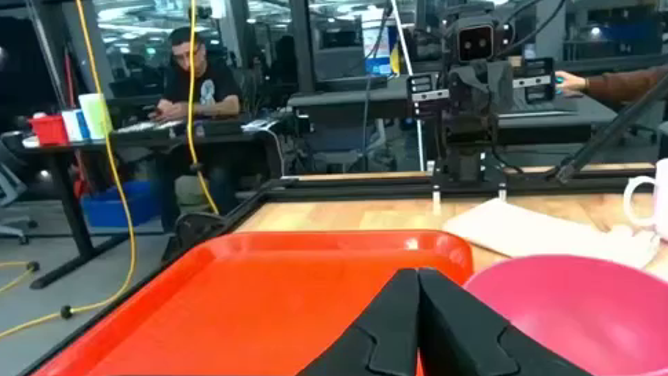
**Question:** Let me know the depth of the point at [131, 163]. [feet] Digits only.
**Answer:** 9.4

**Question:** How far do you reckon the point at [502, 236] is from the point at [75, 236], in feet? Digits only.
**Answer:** 9.3

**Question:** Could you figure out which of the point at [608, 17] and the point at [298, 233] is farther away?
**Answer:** point at [608, 17]

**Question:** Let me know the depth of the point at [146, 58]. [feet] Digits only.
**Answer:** 12.4

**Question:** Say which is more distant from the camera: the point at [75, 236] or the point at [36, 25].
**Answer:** point at [36, 25]

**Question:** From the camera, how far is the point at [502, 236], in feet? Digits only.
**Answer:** 1.8

